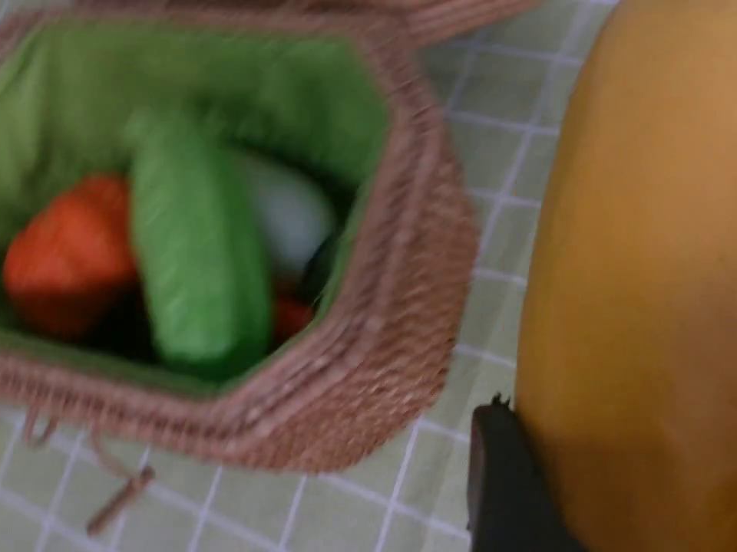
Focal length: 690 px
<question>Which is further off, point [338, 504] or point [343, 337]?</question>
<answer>point [338, 504]</answer>
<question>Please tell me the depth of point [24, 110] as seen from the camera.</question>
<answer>about 369 mm</answer>
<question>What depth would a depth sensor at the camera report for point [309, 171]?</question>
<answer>about 397 mm</answer>
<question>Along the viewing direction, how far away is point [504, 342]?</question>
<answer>about 355 mm</answer>
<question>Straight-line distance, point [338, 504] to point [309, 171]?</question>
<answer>about 184 mm</answer>
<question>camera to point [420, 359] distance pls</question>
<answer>about 310 mm</answer>
